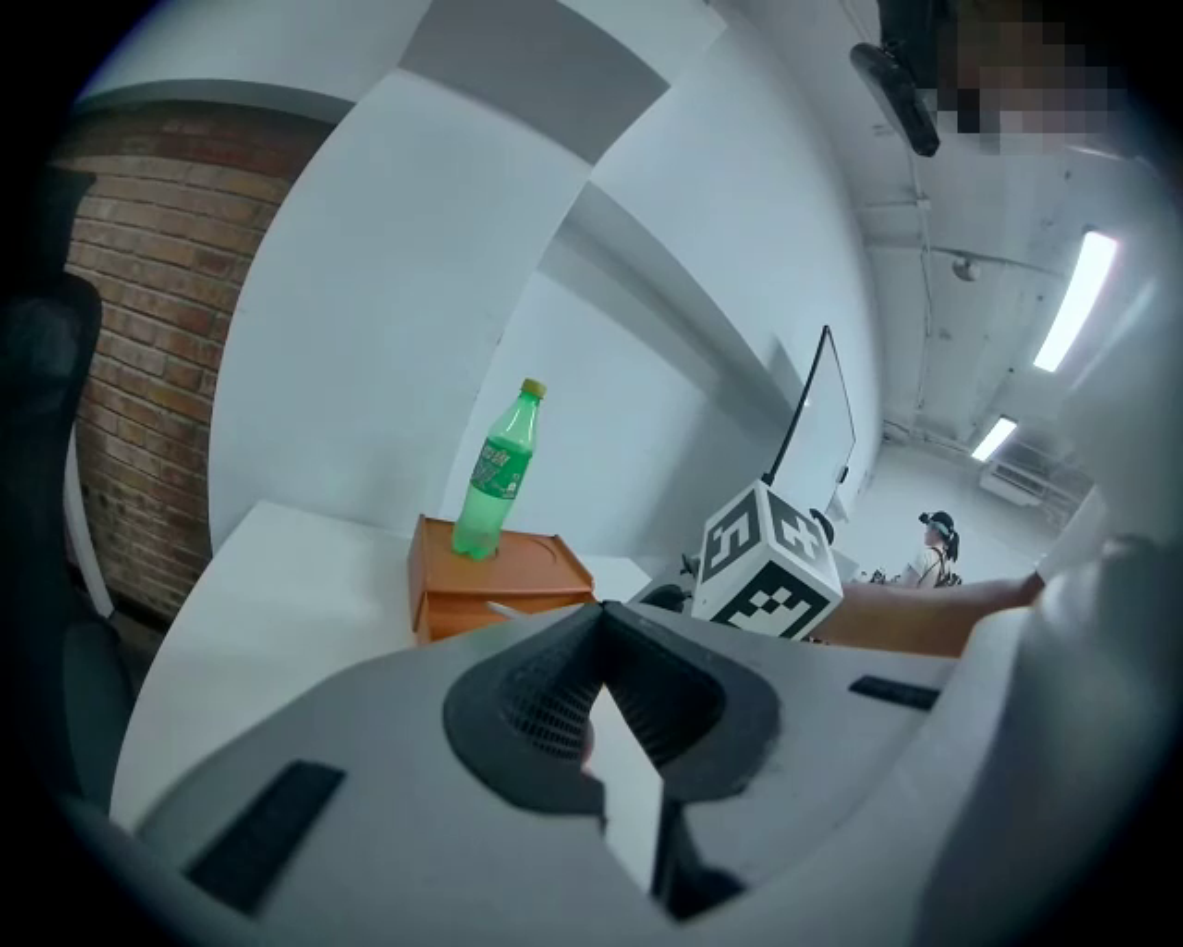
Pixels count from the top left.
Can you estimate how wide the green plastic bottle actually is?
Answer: 2.3in
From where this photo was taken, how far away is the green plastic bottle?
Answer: 12.2in
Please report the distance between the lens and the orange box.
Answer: 14.6in
